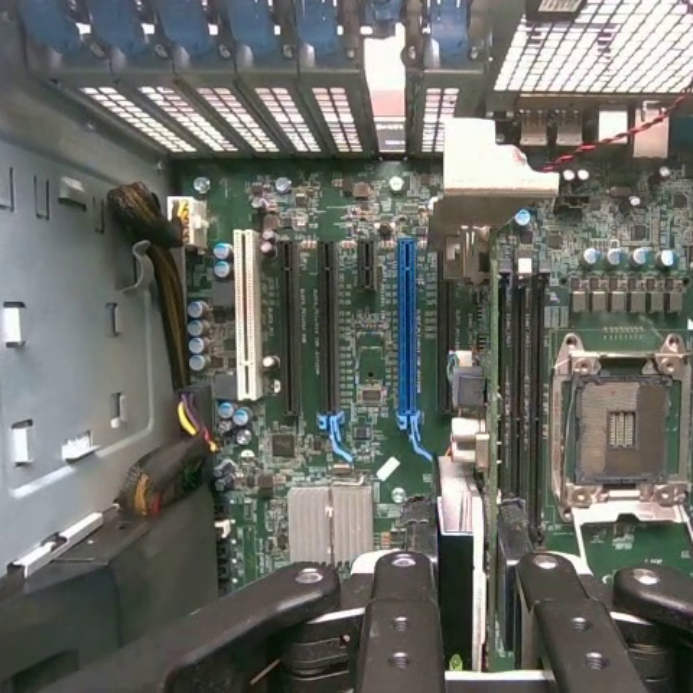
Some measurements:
Would a person carrying the green motherboard seen at [361, 363] over to the square silver processor socket have to move it toward the right or the left side of the photo?
Answer:
right
Is the square silver processor socket too wide for a parallel gripper with a 200 mm stroke?
Answer:
no
